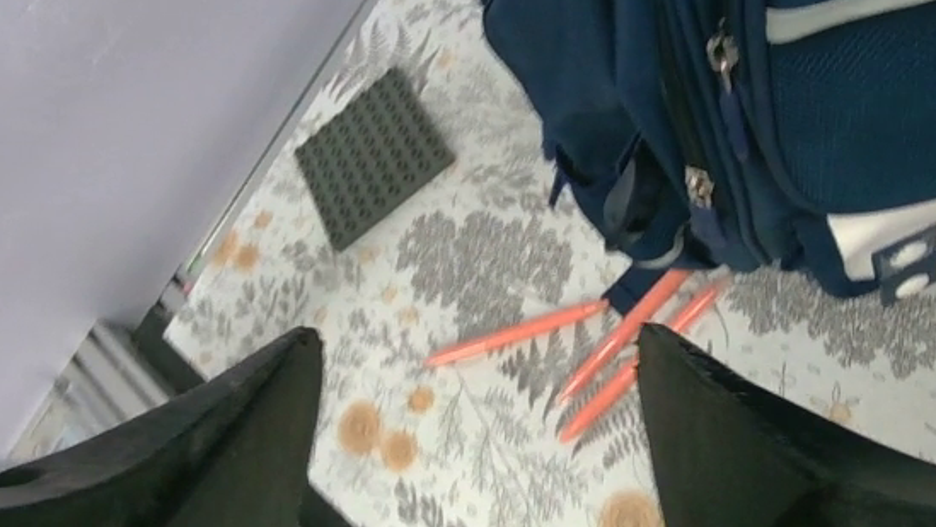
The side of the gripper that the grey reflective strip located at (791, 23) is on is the right.
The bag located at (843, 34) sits 12.0 centimeters from the gripper's fingertips.
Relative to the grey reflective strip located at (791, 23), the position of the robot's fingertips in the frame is lower.
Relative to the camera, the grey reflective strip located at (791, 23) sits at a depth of 17.8 centimeters.
